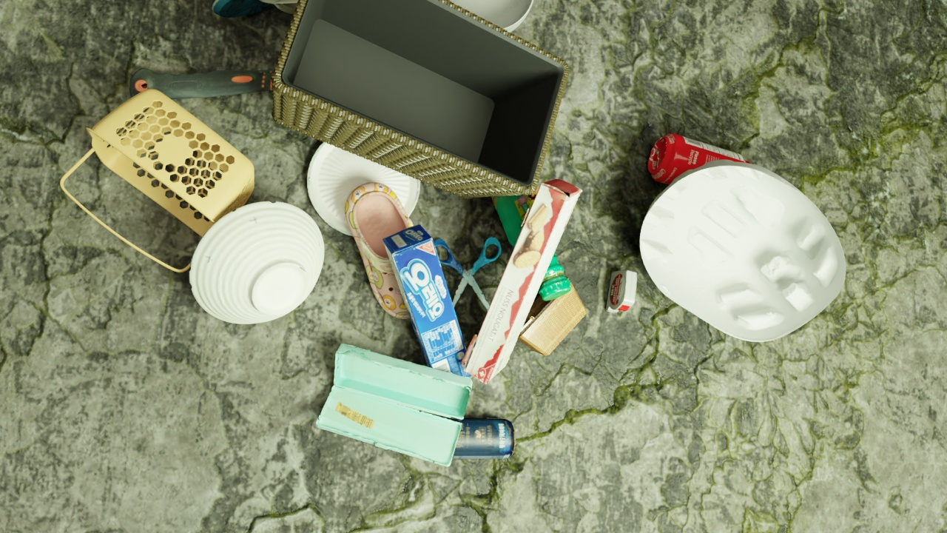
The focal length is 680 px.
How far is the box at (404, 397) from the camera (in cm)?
89.3
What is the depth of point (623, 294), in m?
0.993
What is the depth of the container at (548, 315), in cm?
97.9
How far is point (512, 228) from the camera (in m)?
0.914
